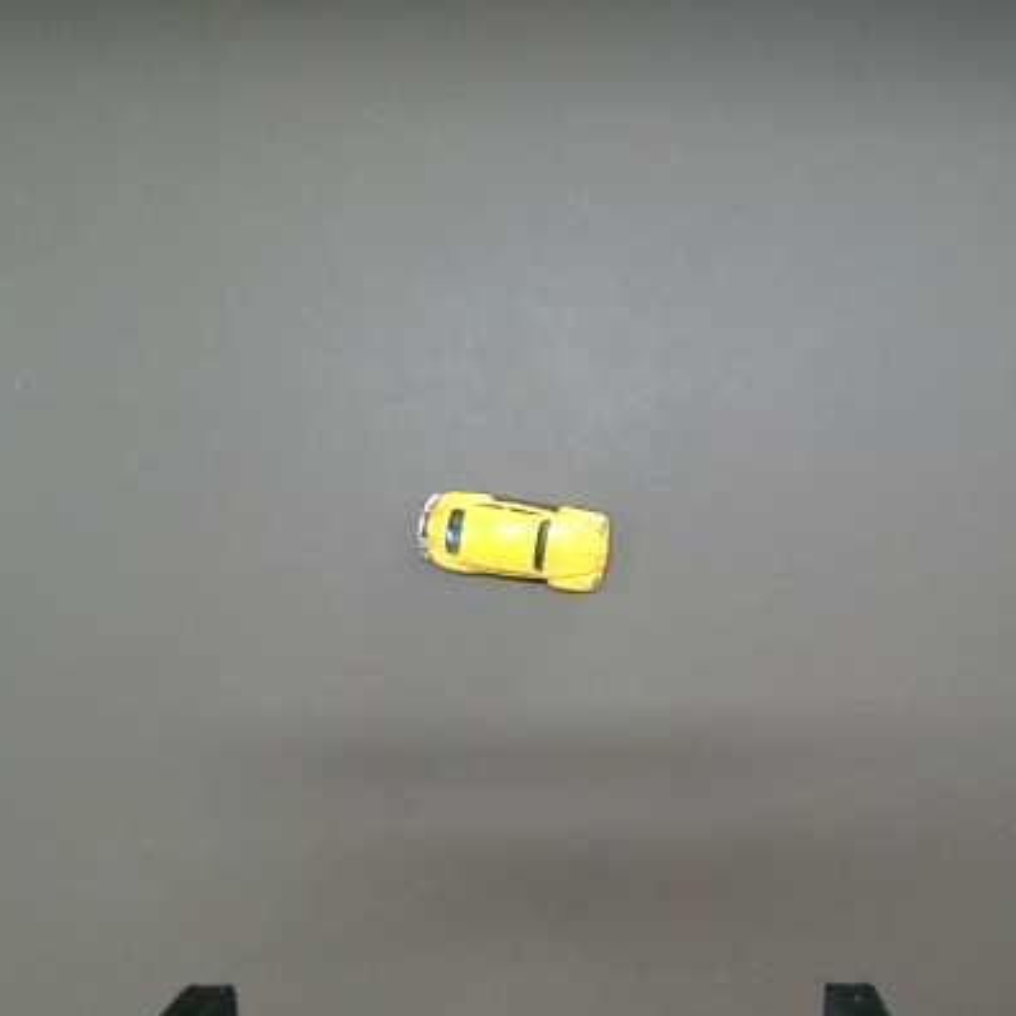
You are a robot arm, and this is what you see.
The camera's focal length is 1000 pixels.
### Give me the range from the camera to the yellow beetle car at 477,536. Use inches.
About 22.1 in from the camera.

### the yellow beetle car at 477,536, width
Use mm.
Probably around 44 mm.

